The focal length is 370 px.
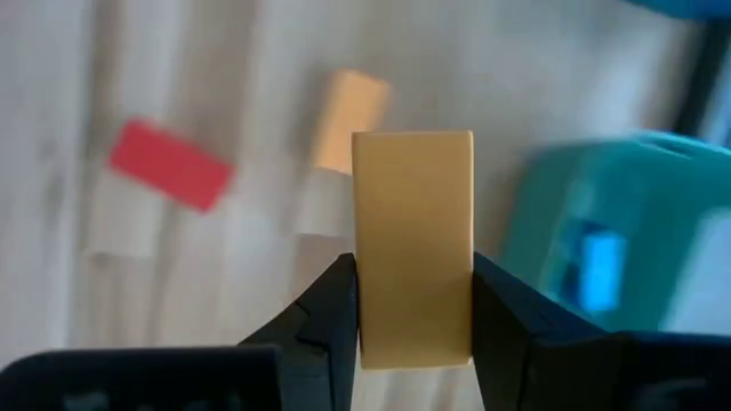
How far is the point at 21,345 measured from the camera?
8.98 inches

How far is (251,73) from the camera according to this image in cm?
22.5

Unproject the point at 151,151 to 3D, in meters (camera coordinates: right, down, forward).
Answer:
(-0.132, -0.033, 0.219)

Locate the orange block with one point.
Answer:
[411, 244]

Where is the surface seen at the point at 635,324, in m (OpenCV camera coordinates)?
(0.211, 0.095, 0.294)

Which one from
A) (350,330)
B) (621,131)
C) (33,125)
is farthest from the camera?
(621,131)

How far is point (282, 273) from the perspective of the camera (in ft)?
0.851

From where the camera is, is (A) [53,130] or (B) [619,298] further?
(B) [619,298]

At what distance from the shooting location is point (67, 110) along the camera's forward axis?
0.207 metres

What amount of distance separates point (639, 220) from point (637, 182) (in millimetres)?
32

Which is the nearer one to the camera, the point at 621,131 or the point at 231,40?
the point at 231,40

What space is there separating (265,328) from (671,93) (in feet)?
1.247

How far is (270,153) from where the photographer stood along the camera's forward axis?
9.40 inches

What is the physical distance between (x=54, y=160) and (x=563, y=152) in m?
0.346

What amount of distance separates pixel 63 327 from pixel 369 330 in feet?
0.806

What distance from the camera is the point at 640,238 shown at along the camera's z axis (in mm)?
299

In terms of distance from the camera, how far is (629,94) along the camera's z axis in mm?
297

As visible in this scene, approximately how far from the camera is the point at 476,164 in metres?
0.278
